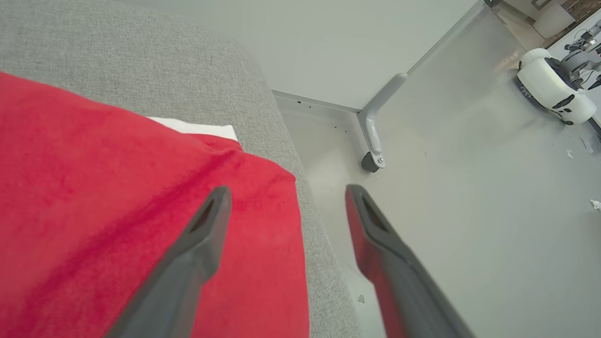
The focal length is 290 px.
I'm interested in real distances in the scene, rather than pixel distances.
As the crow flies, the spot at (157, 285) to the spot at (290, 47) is 73.6 cm.
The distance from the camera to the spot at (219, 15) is 59.9 cm.
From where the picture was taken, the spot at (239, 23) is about 62.8 cm away.
